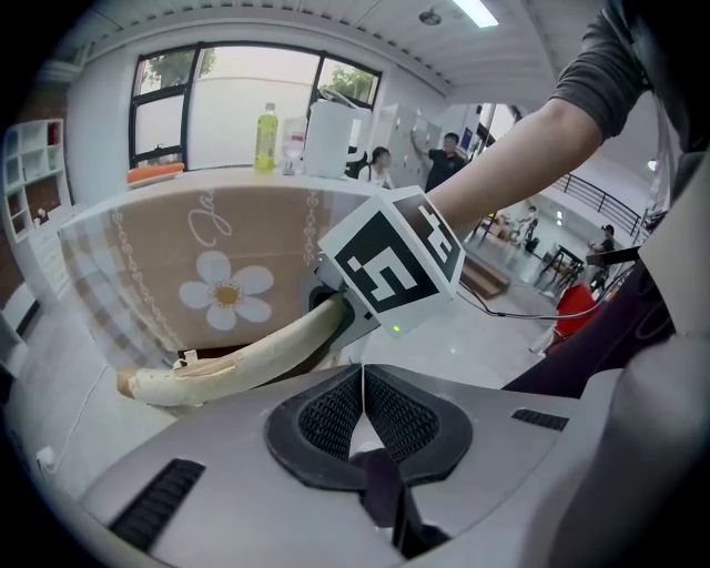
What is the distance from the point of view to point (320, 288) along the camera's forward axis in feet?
0.588

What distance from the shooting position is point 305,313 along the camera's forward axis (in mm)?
205

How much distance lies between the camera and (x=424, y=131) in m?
1.830

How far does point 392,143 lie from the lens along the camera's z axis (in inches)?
72.01

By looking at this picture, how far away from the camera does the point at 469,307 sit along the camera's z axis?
1.422 meters

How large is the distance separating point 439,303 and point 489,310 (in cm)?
192.9

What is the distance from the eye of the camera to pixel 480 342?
107.6 cm

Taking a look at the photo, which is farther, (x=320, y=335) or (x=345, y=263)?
(x=320, y=335)

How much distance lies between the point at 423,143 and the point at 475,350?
8.723 ft

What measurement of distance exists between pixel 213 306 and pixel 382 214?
1.186 feet

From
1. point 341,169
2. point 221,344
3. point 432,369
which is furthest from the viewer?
point 432,369

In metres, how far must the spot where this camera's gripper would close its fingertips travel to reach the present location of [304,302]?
0.120

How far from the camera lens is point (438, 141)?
1982 millimetres

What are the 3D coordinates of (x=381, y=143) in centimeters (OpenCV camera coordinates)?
(31.5, -189.8, 192.0)

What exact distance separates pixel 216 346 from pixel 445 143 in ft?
8.845

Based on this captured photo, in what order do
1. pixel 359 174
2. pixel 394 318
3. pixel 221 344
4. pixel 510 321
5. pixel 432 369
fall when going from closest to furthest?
pixel 394 318, pixel 221 344, pixel 432 369, pixel 510 321, pixel 359 174

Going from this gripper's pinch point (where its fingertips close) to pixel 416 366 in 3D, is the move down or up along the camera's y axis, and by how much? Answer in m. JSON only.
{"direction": "down", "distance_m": 0.427}

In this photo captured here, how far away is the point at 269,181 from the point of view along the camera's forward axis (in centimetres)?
23.7

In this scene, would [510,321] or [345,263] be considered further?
[510,321]

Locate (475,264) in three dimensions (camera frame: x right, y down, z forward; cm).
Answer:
(153.9, -22.0, 194.2)

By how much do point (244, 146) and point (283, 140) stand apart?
0.777 m

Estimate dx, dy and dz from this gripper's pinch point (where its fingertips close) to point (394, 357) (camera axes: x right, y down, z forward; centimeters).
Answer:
(19.6, 37.8, 77.6)

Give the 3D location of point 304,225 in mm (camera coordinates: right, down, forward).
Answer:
(-92, -95, 272)

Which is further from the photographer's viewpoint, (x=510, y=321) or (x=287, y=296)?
(x=510, y=321)

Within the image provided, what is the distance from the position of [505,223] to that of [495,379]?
6128mm

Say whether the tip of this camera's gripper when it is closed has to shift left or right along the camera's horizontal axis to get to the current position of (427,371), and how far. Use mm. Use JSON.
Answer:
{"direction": "right", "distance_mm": 382}

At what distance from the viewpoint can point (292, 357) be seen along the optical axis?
0.458 ft
